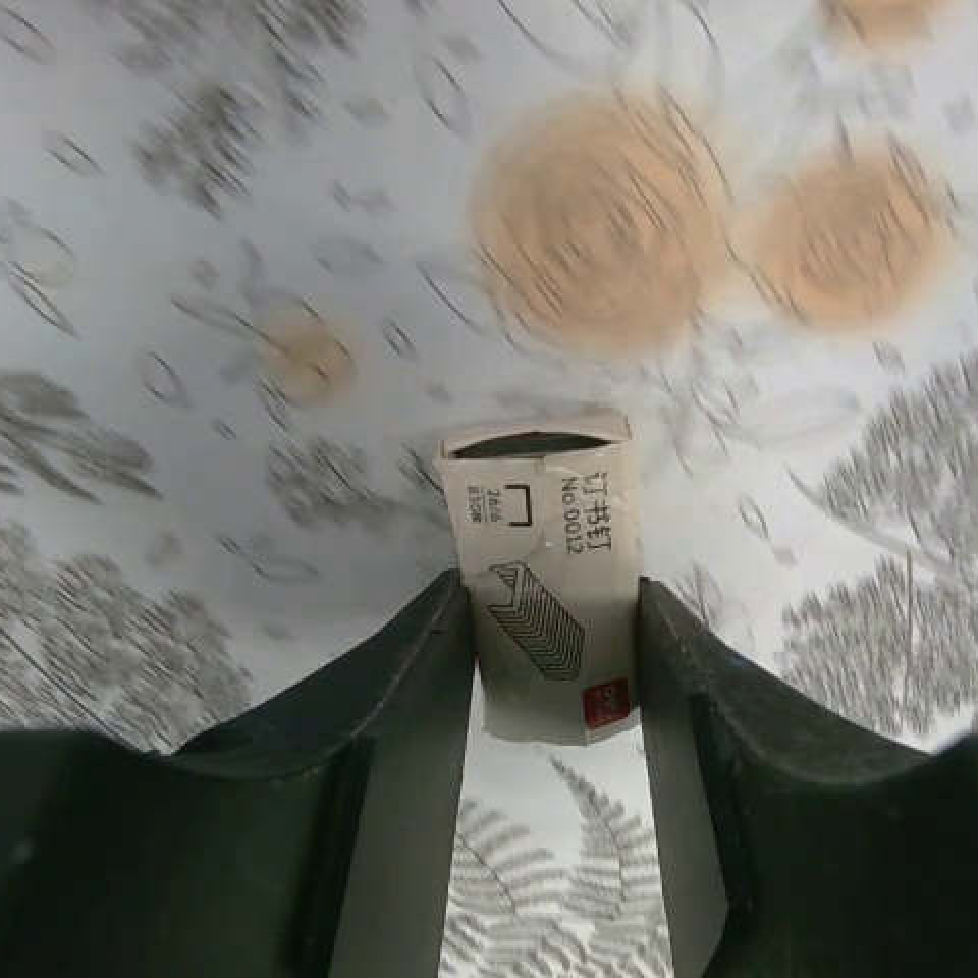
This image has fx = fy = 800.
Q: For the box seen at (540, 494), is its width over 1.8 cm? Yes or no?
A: yes
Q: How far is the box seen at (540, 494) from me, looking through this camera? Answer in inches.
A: 4.9 in
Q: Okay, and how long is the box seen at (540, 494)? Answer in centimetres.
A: 5.6 cm
